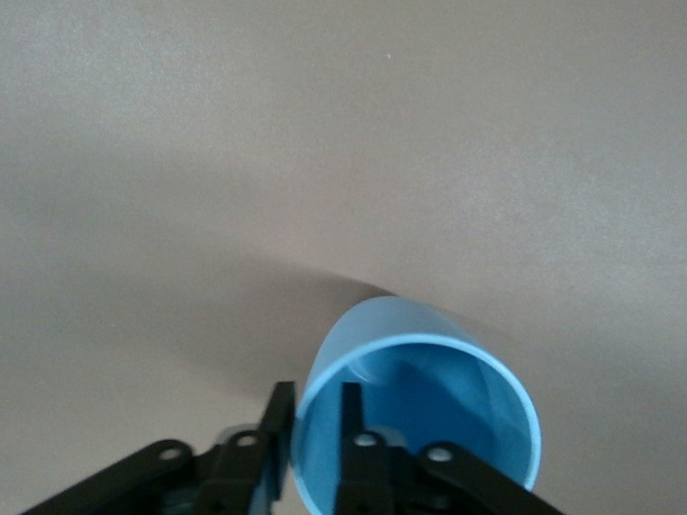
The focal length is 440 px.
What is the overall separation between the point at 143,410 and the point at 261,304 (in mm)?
91

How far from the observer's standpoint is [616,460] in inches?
9.43

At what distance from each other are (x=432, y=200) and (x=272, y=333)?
0.109 meters

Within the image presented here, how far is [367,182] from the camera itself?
222mm

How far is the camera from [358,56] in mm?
214

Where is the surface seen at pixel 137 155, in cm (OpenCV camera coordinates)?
(-10.5, -5.2, 22.2)

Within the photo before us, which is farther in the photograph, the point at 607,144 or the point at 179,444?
the point at 607,144

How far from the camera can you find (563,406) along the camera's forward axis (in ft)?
0.774

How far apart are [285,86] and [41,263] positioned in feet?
0.522

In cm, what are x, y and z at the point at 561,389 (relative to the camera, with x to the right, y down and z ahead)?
(11.9, 7.2, 23.5)

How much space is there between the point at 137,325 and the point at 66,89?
12.5 centimetres

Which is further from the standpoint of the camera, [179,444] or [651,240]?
[651,240]

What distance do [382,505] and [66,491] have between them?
7.3cm

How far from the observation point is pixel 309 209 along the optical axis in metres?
0.224

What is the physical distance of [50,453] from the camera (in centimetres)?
24.3

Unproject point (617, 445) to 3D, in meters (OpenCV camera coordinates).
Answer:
(0.152, 0.105, 0.239)

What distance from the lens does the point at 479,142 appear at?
219 millimetres

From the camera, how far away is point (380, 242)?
226 millimetres

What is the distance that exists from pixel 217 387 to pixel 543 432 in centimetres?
18.1

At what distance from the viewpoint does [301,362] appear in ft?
0.770
